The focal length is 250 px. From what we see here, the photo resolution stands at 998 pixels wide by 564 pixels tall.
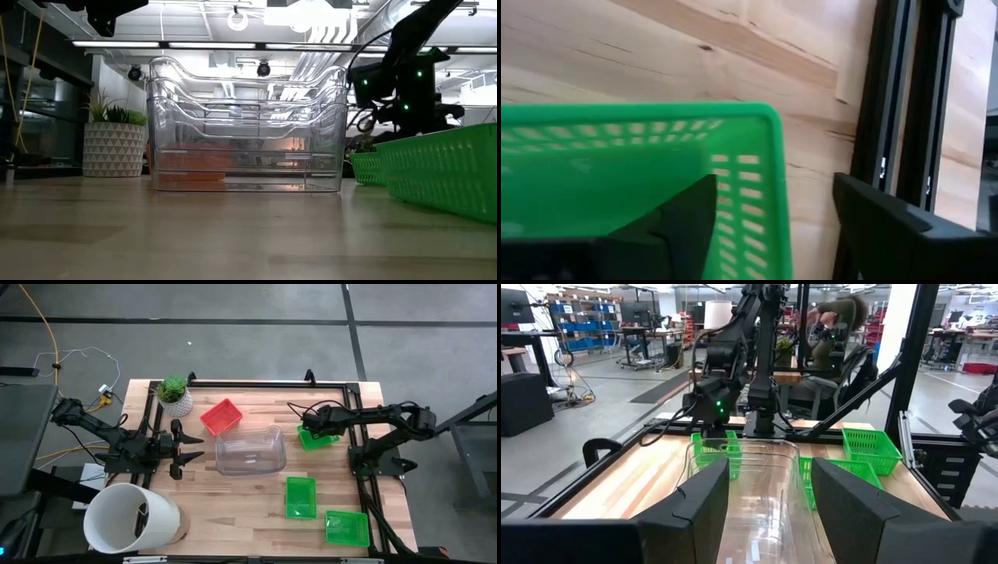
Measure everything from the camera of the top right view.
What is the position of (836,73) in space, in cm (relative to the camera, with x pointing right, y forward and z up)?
(6.1, 18.7, 5.1)

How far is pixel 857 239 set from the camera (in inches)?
3.37

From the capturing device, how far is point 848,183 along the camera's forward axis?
0.306 ft

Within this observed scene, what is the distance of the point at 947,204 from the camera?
24.4 centimetres

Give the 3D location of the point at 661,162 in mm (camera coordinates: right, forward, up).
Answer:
(-49, 134, -12)

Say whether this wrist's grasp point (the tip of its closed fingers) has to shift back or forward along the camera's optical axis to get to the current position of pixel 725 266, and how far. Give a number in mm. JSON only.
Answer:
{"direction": "forward", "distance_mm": 32}

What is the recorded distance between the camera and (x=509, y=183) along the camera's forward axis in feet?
0.35

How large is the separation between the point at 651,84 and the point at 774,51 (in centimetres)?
8.0

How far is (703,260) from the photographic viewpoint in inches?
3.33

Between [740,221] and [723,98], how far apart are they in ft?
0.23

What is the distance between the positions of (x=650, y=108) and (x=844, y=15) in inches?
6.85

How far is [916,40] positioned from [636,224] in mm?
267

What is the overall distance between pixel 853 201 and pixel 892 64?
0.522 feet

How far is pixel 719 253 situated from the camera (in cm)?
14.3

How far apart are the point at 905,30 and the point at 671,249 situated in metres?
0.24

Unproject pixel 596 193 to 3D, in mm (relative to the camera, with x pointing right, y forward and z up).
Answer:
(-76, 121, -25)

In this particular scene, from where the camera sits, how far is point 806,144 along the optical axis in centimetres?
17.3

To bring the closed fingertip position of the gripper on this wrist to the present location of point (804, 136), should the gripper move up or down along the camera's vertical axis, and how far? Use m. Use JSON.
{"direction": "up", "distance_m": 0.021}

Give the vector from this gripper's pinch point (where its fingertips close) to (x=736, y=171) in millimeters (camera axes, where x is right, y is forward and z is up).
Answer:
(-19, 20, 3)

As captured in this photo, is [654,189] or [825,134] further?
[825,134]

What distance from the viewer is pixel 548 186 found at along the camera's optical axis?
0.371ft

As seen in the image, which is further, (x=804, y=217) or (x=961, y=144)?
(x=961, y=144)

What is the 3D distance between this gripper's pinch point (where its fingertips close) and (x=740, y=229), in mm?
41

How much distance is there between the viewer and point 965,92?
26.4cm

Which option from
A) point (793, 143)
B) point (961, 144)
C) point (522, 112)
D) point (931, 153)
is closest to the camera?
point (522, 112)

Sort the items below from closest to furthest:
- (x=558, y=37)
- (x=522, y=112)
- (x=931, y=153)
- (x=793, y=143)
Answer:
1. (x=522, y=112)
2. (x=558, y=37)
3. (x=793, y=143)
4. (x=931, y=153)

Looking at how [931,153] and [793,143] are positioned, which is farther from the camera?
[931,153]
